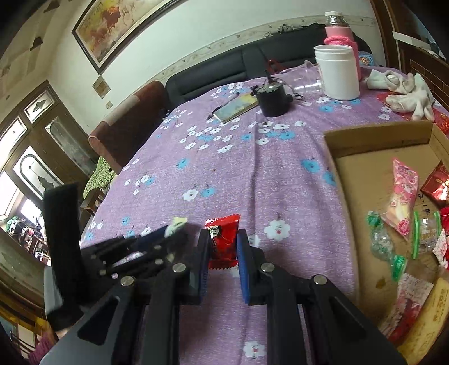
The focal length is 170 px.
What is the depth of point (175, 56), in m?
1.305
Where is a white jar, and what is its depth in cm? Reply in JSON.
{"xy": [339, 72], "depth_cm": 20.4}
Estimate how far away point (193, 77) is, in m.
1.266
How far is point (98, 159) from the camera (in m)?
2.700
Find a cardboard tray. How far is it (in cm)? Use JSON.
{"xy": [362, 154], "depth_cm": 16.1}
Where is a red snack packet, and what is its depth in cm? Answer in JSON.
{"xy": [223, 228], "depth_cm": 11.6}
